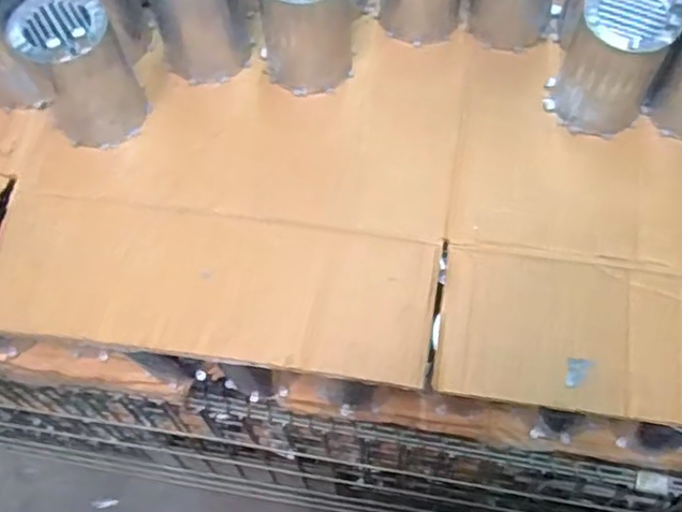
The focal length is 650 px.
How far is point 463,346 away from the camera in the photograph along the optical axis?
58.1 centimetres

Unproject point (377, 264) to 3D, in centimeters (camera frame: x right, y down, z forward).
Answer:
(3.6, 1.0, 61.9)

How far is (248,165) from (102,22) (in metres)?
0.17

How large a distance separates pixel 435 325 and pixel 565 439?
0.20 m

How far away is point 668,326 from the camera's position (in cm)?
57.5

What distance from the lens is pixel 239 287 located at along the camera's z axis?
0.61 meters

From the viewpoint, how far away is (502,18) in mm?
714

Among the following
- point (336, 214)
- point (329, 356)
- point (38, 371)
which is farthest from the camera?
point (38, 371)

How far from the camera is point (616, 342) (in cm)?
57.0

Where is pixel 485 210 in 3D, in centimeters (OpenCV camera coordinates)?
(14.3, -4.2, 64.5)

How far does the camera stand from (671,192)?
0.64 metres

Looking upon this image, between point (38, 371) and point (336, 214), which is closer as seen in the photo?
point (336, 214)

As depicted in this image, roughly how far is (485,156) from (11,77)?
0.48m

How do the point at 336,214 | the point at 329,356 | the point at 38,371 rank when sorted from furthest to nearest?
the point at 38,371, the point at 336,214, the point at 329,356

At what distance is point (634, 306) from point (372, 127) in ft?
1.03

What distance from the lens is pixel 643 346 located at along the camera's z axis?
0.57 meters

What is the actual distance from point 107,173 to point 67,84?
8.9 cm

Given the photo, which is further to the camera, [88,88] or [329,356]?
[88,88]

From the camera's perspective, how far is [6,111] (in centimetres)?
71.6

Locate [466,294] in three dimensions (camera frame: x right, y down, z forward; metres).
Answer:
(0.119, 0.038, 0.605)

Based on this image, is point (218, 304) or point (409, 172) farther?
point (409, 172)

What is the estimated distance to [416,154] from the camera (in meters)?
0.68

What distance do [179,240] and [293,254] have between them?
113 millimetres
